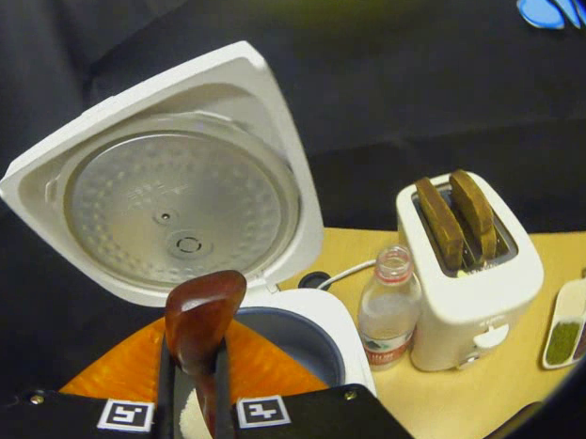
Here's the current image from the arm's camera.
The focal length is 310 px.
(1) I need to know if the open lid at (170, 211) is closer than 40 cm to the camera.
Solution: Yes.
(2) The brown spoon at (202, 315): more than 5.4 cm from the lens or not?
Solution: Yes.
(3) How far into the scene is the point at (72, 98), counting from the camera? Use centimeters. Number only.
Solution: 44.7
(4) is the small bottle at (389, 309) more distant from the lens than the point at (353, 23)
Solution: No.
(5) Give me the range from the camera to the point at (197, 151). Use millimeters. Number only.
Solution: 170
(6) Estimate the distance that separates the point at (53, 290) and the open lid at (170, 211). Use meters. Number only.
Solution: 0.747
